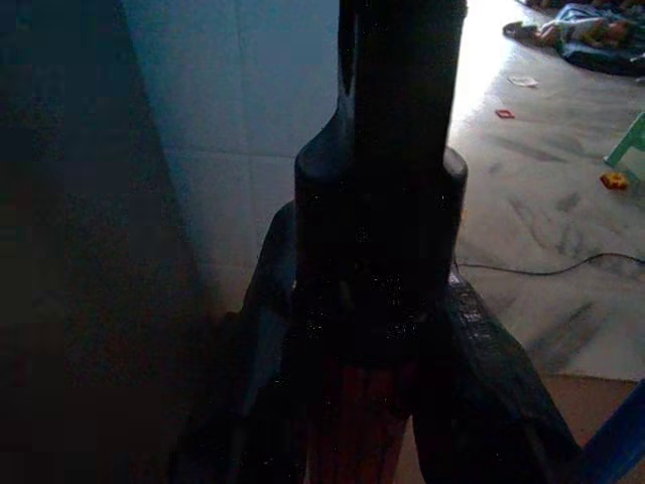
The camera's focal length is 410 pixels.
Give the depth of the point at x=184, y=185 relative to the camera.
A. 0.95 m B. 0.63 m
B. 0.63 m
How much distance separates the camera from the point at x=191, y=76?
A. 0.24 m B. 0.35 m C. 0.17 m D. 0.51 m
D. 0.51 m
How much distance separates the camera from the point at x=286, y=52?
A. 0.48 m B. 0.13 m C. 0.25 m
A. 0.48 m
